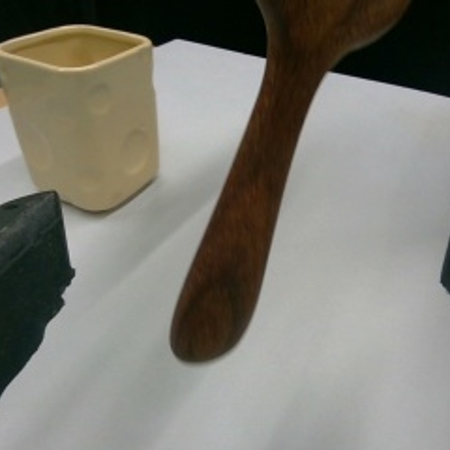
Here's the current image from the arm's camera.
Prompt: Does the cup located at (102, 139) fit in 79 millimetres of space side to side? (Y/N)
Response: N

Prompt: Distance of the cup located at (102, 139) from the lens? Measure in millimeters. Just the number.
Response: 266

